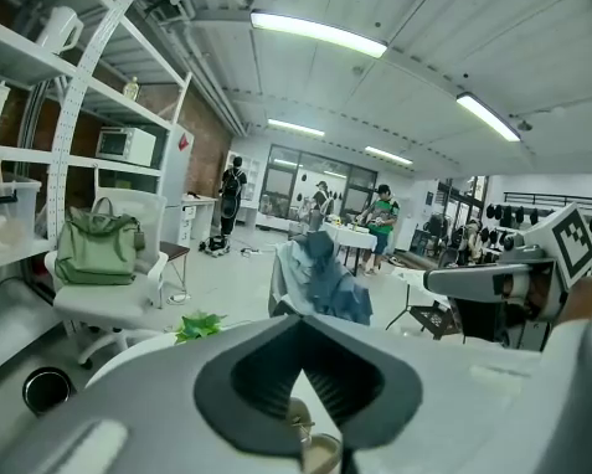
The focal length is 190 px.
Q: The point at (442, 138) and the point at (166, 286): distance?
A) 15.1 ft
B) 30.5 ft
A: A
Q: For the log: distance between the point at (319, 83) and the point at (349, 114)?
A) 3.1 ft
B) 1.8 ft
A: A
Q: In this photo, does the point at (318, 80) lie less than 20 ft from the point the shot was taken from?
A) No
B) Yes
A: B
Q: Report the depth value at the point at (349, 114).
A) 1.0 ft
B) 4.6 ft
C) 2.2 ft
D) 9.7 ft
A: D
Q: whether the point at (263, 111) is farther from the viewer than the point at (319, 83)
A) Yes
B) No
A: A
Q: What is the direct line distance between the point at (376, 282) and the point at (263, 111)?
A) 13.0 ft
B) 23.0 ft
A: A
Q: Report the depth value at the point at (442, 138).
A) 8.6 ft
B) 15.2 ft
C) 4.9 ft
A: A
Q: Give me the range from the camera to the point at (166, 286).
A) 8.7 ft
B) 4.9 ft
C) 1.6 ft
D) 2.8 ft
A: B
